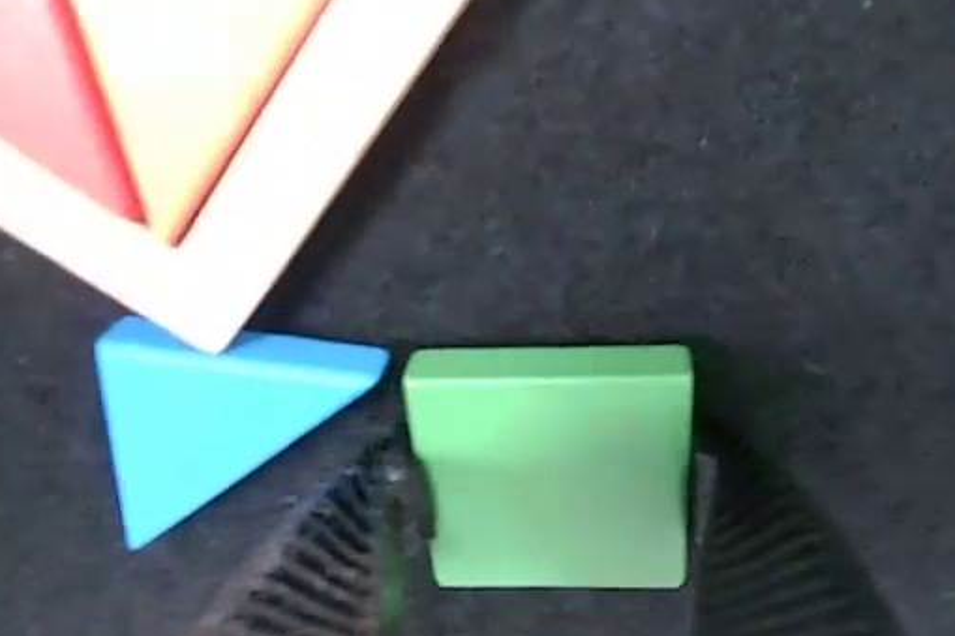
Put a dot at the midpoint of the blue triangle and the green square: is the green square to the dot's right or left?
right
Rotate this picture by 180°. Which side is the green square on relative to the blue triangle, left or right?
left
